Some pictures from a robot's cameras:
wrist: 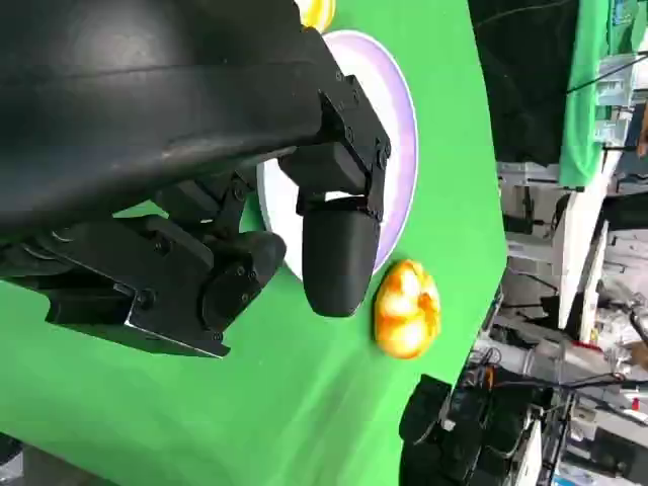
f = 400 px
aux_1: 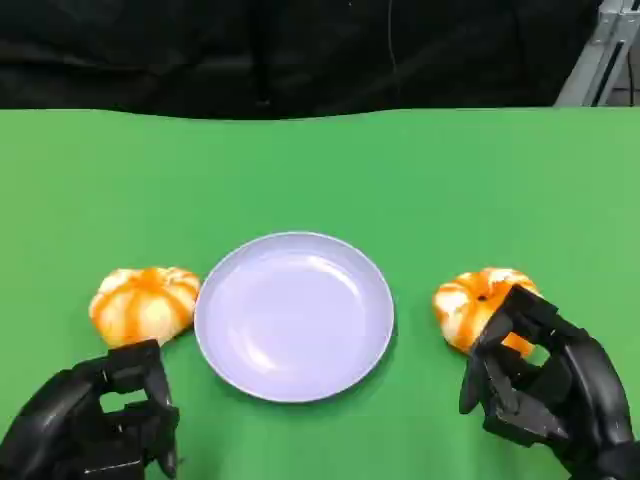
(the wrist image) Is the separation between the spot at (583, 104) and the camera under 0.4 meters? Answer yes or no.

no

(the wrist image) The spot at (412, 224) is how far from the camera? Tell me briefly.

About 0.453 meters.

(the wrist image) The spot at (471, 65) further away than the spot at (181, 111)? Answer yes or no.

yes

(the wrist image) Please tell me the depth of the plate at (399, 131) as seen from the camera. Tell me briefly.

The camera is 0.375 meters from the plate at (399, 131).

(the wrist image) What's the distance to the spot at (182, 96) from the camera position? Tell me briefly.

0.063 meters or so.

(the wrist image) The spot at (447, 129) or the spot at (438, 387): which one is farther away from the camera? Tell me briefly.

The spot at (447, 129) is the more distant one.

